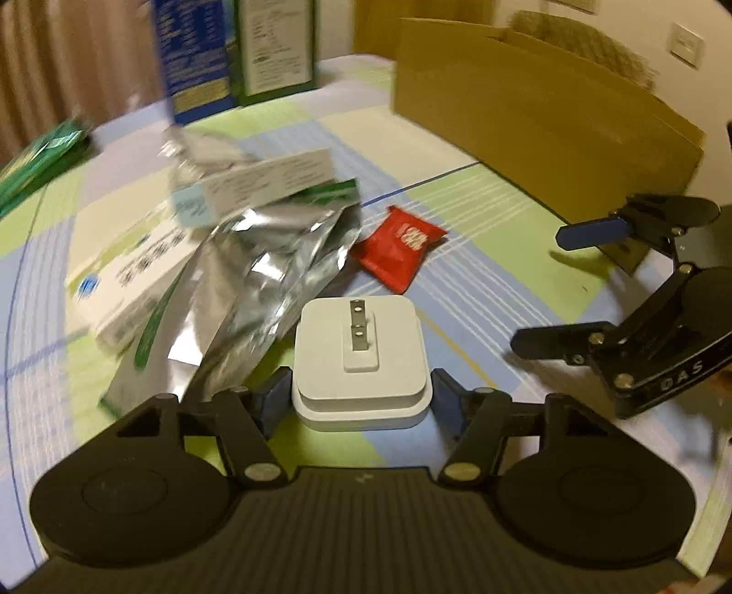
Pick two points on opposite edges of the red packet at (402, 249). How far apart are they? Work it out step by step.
Actual size ~ 3.5 cm
Opposite edges: (375, 230), (420, 262)
Size in the image = sqrt((420 - 375)**2 + (262 - 230)**2) = 55 px
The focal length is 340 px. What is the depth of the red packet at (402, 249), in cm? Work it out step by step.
Distance = focal length * actual size / size in the image = 340 * 3.5 / 55 = 21.6 cm
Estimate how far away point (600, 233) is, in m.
0.189
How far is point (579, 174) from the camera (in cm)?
22.8
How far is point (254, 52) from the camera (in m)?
0.342
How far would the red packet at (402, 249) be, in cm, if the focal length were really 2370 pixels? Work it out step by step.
Distance = focal length * actual size / size in the image = 2370 * 3.5 / 55 = 150.8 cm
